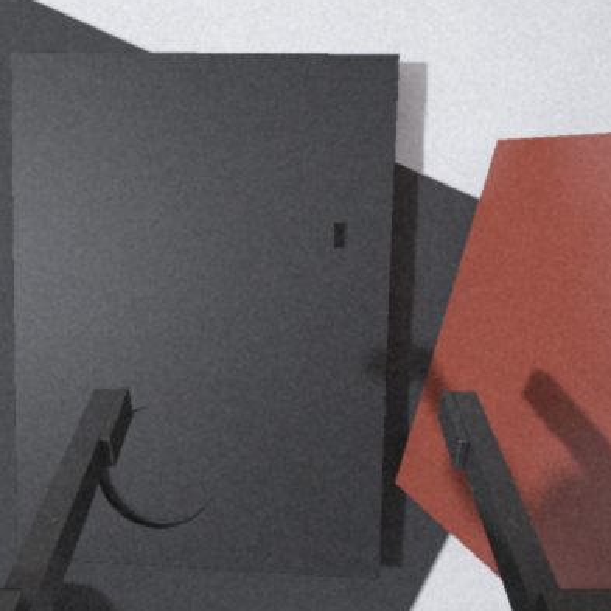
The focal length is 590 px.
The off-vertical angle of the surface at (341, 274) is 90 deg.
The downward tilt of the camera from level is 83 deg.
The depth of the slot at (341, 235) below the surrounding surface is 0.4 cm.
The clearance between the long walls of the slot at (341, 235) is 0.5 cm.
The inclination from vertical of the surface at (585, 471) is 27 deg.
